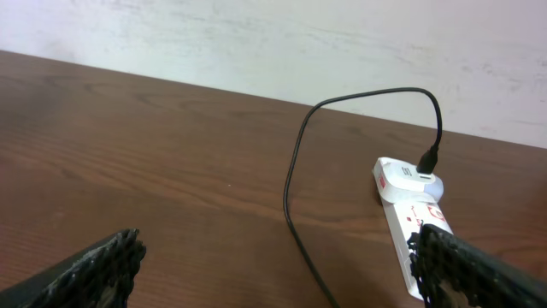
The left/right gap between the gripper fingers and the white adapter at x=411, y=189 measures 0.161 metres to the right.
The remaining forward travel before the fingers are even with the white adapter at x=411, y=189 is 0.201 metres.
